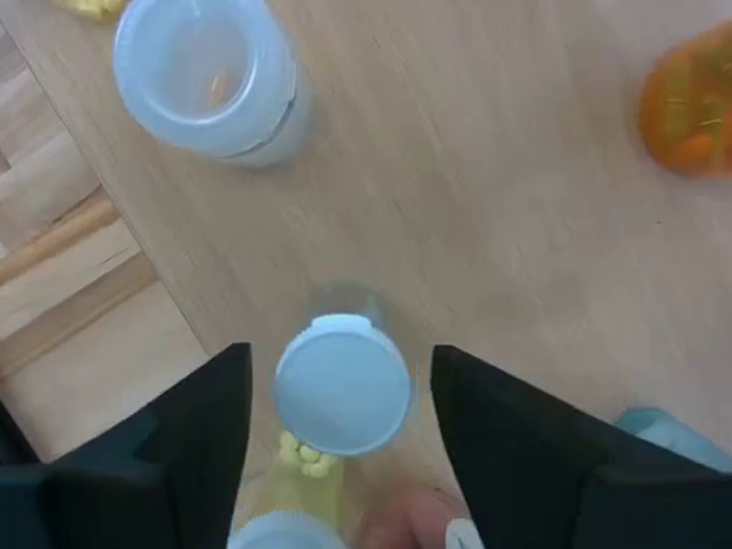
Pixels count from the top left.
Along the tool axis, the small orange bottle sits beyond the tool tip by 0.038 m.
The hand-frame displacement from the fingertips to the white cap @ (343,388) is 0.001 m to the left, 0.002 m down and 0.006 m back.
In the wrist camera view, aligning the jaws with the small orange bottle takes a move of 0.096 m to the right and 0.058 m up.
